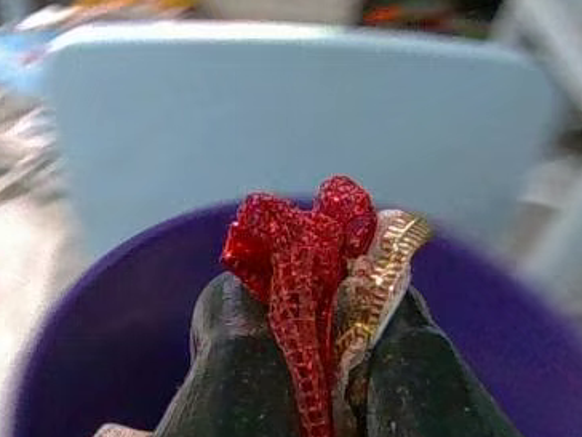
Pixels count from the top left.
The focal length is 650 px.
Q1. From the camera's point of view, is the surface at (x=139, y=136) or the surface at (x=376, y=378) farther away?
A1. The surface at (x=139, y=136).

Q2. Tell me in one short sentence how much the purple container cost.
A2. I can't tell the purple container's price from this photo.

Q3. For this image, determine the depth of the surface at (x=400, y=248). Measure in millimeters.
A3. 76 mm.

Q4. Okay, how far behind the crumpled red wrapper located at (x=301, y=250) does the surface at (x=63, y=372) sit? Measure in millimeters.
A4. 194 mm.

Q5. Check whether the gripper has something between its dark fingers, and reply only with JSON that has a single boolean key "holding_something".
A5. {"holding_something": true}

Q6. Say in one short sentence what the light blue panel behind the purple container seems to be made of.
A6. It seems to be made of plastic.

Q7. Please give distance of the surface at (x=139, y=136) from the crumpled red wrapper located at (x=301, y=250). Measure in millimeters.
A7. 352 mm.

